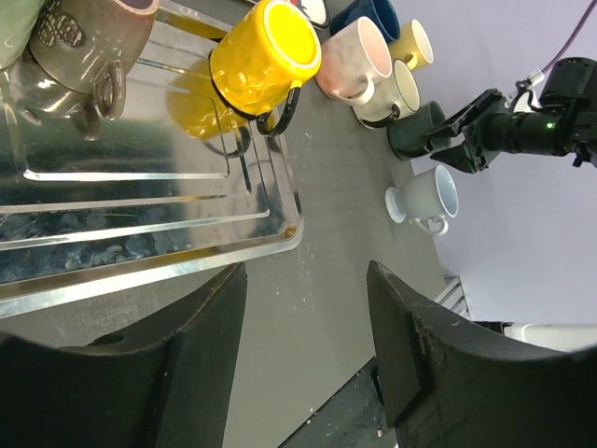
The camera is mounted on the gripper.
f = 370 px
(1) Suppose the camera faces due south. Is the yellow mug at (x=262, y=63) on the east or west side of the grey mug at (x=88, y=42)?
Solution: West
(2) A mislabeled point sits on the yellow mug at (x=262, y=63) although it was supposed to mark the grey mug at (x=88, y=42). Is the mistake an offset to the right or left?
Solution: Right
